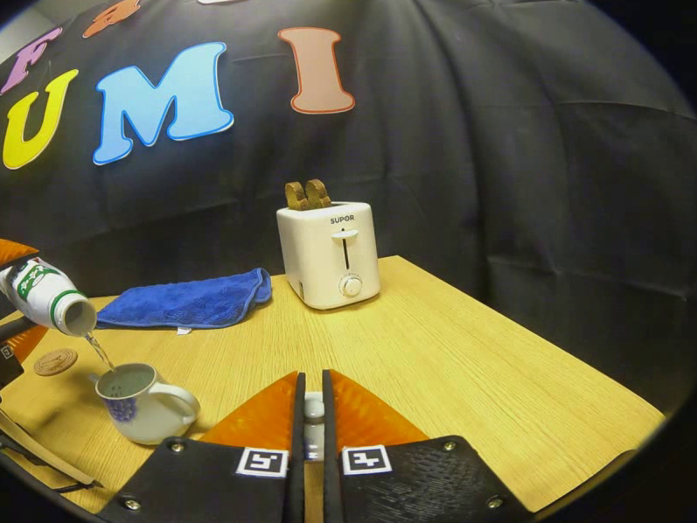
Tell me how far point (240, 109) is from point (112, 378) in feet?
2.083

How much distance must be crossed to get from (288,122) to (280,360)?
57.3 cm

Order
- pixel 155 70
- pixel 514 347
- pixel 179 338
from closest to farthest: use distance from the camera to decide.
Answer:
pixel 514 347 < pixel 179 338 < pixel 155 70

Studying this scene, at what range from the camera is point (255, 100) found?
1.731 feet

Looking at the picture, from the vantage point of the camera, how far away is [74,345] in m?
0.280

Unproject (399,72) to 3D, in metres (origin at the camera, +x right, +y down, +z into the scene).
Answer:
(0.165, -0.577, 0.593)

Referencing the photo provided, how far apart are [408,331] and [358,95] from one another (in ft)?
2.113

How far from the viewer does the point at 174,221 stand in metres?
0.543

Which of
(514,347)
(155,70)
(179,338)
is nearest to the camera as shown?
(514,347)

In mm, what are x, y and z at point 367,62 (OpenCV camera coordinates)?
(82, -616, 589)

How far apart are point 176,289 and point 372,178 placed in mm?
542

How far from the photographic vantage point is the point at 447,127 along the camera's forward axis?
573 millimetres

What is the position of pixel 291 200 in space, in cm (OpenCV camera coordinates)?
(-10.4, -12.9, 50.4)

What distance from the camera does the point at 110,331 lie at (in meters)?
0.353

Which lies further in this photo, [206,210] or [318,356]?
[206,210]

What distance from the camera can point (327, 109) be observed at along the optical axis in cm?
59.5

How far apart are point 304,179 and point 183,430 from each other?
59.8cm

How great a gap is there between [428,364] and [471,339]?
0.070m

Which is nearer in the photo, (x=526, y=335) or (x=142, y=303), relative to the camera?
(x=526, y=335)

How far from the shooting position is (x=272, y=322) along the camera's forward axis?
16.06 inches

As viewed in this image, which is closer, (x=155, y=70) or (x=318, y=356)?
(x=318, y=356)

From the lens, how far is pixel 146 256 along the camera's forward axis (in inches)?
21.23

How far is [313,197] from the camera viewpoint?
0.491m
